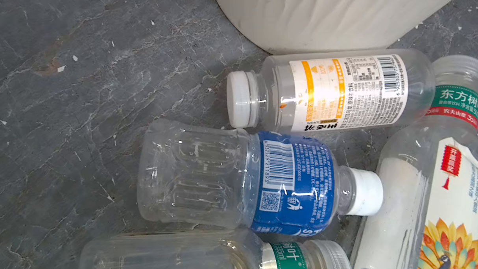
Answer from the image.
Question: If the white-capped bottle seen at column 307, row 93 and the sunflower-label bottle seen at column 422, row 242 exchange spots in this image, where does the white-capped bottle seen at column 307, row 93 sit relative to the sunflower-label bottle seen at column 422, row 242, right or left?
Answer: right

Question: Which way in the image would the white-capped bottle seen at column 307, row 93 need to slide to cover the sunflower-label bottle seen at column 422, row 242, right or left?
Answer: right

